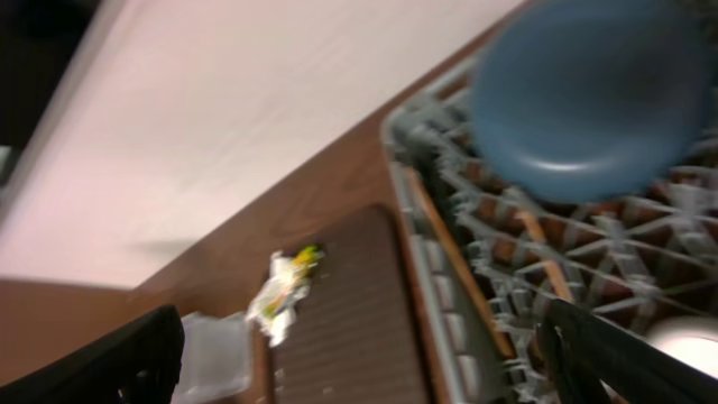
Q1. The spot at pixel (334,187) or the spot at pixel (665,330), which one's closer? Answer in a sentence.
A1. Of the spot at pixel (665,330) and the spot at pixel (334,187), the lower depth value goes to the spot at pixel (665,330).

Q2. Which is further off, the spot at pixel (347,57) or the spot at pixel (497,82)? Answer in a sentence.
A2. Between the spot at pixel (347,57) and the spot at pixel (497,82), the one lying at greater depth is the spot at pixel (347,57).

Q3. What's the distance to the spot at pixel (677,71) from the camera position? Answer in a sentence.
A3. The camera is separated from the spot at pixel (677,71) by 26.4 cm.

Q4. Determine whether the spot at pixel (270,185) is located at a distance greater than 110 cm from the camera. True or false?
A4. false

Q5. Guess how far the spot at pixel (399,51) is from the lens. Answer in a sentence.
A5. The camera is separated from the spot at pixel (399,51) by 52.9 cm.

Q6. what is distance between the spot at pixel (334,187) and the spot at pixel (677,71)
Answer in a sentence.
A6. The distance separating the spot at pixel (334,187) and the spot at pixel (677,71) is roughly 46.6 cm.

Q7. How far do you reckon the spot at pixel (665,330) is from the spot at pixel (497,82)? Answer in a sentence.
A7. The distance of the spot at pixel (665,330) from the spot at pixel (497,82) is about 22.8 cm.

